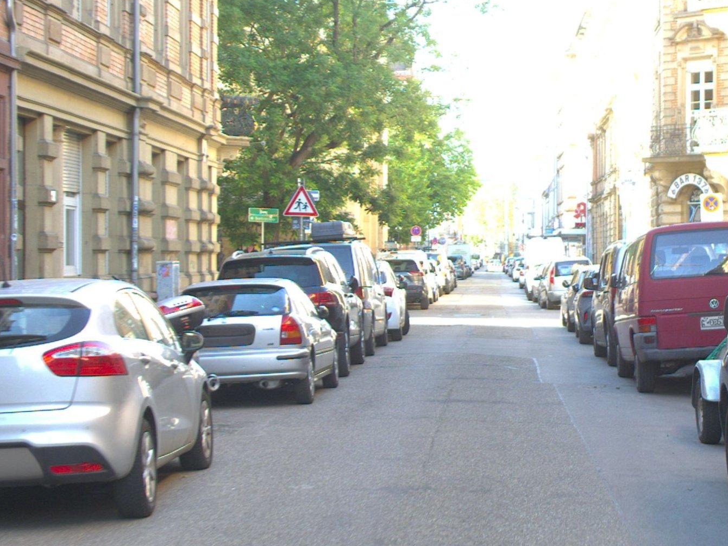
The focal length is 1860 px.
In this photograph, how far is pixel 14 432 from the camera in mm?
10584

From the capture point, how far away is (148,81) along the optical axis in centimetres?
3282

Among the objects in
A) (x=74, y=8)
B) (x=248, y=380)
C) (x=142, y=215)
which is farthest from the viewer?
(x=142, y=215)

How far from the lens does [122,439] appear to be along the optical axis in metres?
10.8

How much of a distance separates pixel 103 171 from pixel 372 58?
93.3ft

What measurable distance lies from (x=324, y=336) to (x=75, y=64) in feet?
28.1

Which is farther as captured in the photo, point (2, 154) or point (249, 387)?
point (2, 154)

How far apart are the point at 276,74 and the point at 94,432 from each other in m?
43.0

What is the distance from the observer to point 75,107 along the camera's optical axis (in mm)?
27649

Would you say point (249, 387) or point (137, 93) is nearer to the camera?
point (249, 387)

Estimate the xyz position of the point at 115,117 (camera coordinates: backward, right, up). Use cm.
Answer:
(-3071, -408, 253)

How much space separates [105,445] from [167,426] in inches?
34.0

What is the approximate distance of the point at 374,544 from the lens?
1000 cm

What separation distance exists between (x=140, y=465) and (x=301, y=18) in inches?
1738

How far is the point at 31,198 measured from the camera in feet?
81.6

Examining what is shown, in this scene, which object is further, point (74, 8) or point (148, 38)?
point (148, 38)

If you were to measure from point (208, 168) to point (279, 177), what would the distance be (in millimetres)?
16981

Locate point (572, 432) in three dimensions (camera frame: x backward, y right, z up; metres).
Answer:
(-16.60, 1.87, -1.42)

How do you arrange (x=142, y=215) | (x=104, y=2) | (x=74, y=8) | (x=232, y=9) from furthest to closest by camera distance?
(x=232, y=9)
(x=142, y=215)
(x=104, y=2)
(x=74, y=8)

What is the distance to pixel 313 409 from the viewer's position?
755 inches

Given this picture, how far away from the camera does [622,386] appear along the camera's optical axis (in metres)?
22.9

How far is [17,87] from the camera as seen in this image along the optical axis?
24416 mm

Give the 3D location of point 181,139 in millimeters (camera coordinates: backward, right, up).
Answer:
(-36138, -3534, 2570)
